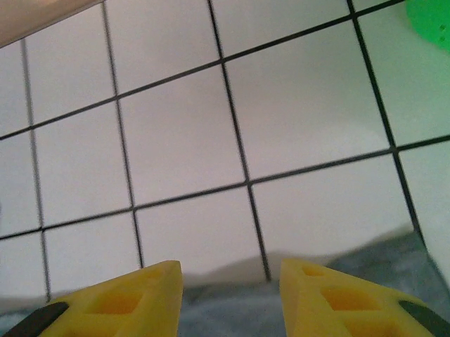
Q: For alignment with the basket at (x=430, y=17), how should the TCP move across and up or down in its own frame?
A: Right: 0.122 metres / up: 0.081 metres
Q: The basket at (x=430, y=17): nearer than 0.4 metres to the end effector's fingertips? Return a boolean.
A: True
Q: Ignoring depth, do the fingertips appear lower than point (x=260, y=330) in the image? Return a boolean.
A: False
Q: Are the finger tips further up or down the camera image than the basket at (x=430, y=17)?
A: Down
